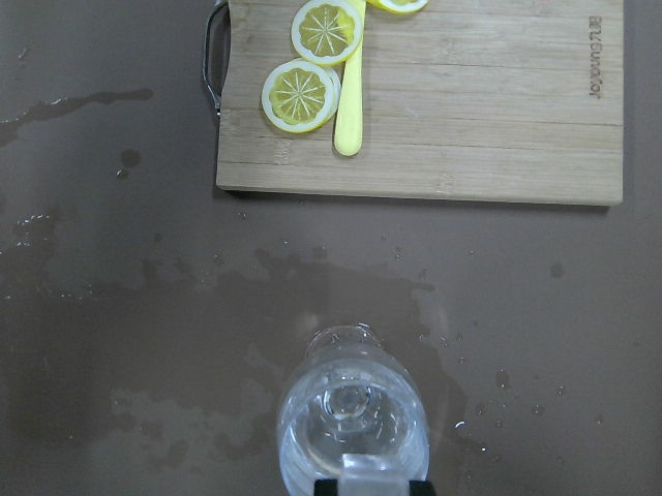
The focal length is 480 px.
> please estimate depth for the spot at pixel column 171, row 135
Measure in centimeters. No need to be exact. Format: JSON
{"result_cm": 41}
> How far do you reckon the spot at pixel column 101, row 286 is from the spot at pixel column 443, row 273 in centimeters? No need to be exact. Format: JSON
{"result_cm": 29}
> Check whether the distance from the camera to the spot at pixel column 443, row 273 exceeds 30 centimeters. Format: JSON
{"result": true}
